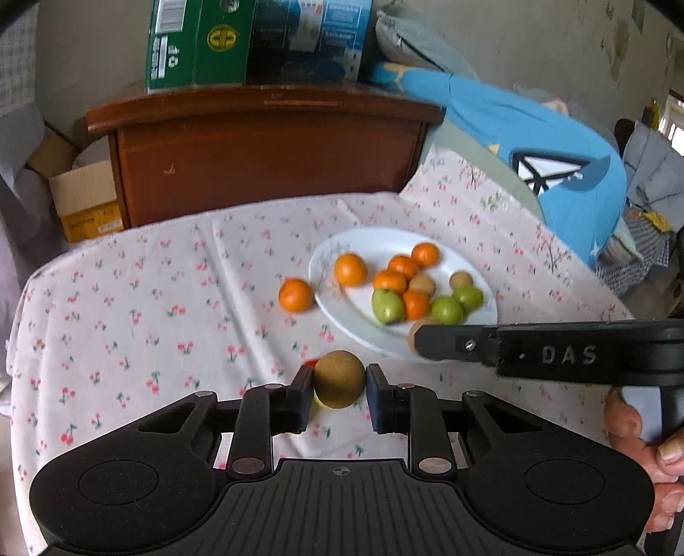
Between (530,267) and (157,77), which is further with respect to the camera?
(530,267)

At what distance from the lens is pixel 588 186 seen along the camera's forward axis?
0.265 metres

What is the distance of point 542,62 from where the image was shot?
78.8 centimetres

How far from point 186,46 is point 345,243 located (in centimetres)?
28.8

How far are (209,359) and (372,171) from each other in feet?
1.185

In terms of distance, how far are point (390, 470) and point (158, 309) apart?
26.8 centimetres

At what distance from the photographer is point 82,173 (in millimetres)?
336

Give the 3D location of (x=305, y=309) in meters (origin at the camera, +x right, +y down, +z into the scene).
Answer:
(-0.033, 0.013, 0.281)

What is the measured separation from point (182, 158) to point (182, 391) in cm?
26.4

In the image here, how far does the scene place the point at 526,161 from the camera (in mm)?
327

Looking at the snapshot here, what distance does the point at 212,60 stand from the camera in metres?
0.245

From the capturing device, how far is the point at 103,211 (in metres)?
0.404

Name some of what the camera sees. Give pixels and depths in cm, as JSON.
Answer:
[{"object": "tablecloth", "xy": [150, 300], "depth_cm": 26.3}, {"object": "wooden headboard", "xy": [265, 154], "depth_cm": 36.4}]

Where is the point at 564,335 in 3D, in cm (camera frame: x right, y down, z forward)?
(7.5, 1.4, 8.9)

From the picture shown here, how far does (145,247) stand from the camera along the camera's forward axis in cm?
31.2

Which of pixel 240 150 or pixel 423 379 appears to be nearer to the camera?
pixel 423 379

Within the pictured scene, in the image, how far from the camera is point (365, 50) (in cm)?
47.5
